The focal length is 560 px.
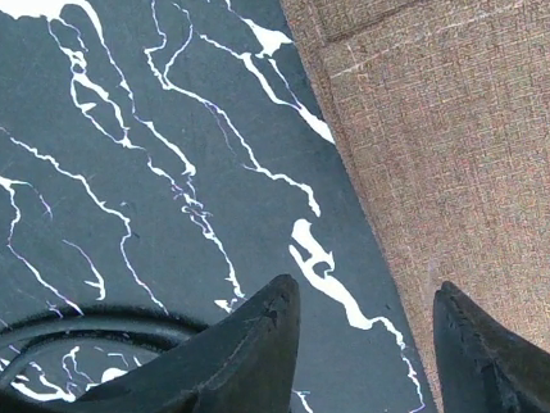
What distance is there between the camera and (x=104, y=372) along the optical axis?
246 mm

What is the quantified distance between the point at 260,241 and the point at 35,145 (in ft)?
0.263

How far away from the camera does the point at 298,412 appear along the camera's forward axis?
0.776 feet

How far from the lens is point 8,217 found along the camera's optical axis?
0.216m

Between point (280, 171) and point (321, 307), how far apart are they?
0.056 meters

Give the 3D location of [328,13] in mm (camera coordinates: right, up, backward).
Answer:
(16, 55, -158)

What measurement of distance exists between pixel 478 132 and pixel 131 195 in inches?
4.65

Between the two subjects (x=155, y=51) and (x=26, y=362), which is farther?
(x=26, y=362)

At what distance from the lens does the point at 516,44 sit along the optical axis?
150mm

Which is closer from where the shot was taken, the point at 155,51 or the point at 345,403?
the point at 155,51

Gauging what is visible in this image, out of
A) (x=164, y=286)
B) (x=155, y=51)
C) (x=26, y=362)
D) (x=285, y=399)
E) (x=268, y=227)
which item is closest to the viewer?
(x=285, y=399)

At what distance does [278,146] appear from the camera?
18.1cm

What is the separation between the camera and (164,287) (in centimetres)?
21.8

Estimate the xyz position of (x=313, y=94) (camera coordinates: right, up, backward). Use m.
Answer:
(0.012, 0.034, -0.171)

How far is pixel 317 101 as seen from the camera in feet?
0.565

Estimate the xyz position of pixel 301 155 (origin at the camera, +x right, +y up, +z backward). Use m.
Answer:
(0.009, 0.016, -0.181)

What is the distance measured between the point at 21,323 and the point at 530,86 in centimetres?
21.2

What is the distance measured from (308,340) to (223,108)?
95mm

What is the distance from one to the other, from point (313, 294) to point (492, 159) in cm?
8.2

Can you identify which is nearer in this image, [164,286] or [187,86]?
[187,86]

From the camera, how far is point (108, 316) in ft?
0.750

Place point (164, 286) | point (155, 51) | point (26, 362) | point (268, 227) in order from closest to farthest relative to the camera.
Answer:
1. point (155, 51)
2. point (268, 227)
3. point (164, 286)
4. point (26, 362)

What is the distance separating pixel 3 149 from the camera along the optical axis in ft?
0.662
